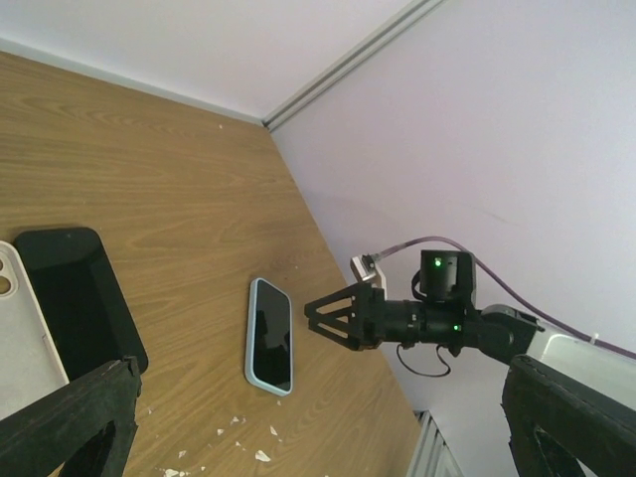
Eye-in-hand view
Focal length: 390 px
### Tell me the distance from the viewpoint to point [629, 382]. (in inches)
16.0 in

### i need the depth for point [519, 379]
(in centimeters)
8.8 cm

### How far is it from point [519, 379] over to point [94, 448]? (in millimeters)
95 mm

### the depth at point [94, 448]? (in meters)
0.083 m

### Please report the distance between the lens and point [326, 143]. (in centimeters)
84.9 cm

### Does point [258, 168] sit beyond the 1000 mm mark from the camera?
no

